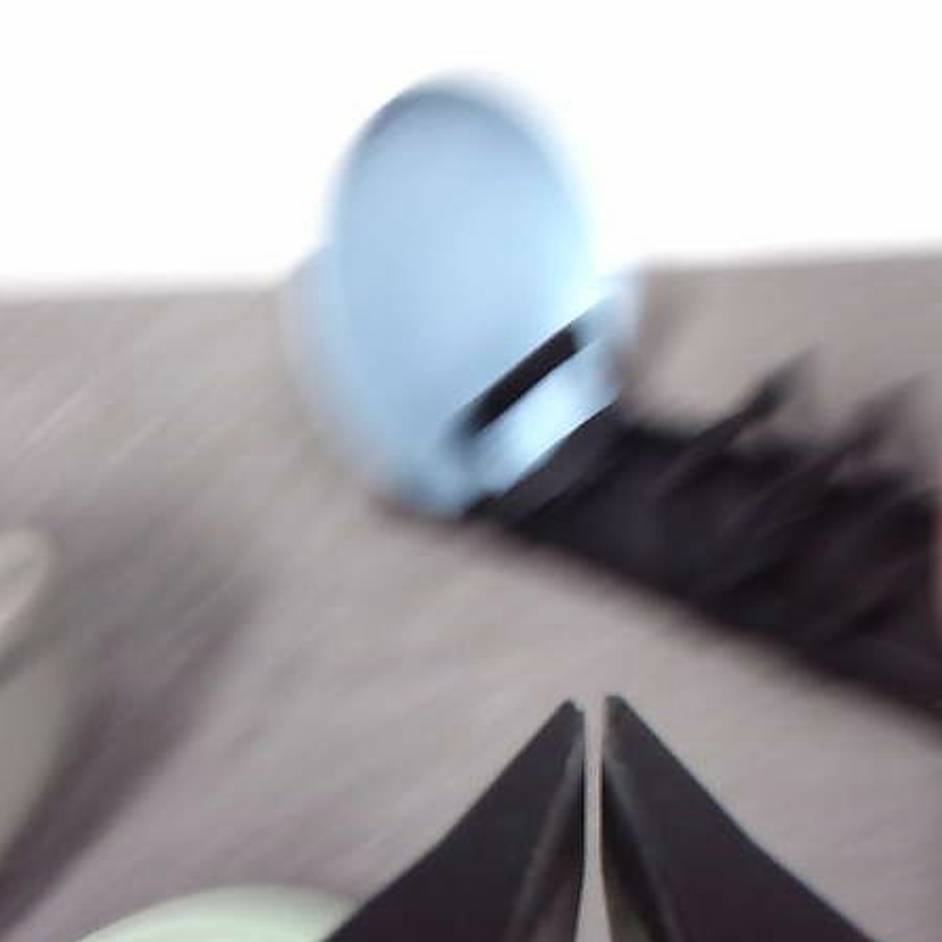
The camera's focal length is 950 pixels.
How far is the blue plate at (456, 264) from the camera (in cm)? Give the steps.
True size ≈ 17.7 cm
Edge pixels: (341, 175), (564, 433)
Apparent size = √((564 − 341)² + (433 − 175)²) = 341 px
Depth = focal length × true size / apparent size = 950 × 17.7 / 341 = 49.3 cm
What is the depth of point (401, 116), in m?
0.43
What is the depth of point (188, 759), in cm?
41.2
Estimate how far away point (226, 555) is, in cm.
51.6
